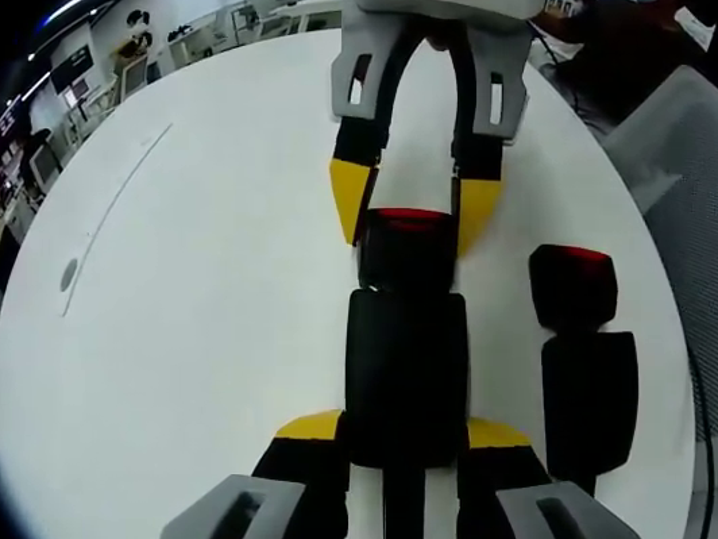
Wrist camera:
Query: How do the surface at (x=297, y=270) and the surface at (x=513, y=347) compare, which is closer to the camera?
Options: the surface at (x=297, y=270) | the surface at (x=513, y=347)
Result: the surface at (x=513, y=347)
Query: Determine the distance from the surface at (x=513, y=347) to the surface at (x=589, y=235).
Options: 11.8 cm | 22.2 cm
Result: 11.8 cm
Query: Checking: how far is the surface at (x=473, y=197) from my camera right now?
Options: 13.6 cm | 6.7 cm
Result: 13.6 cm
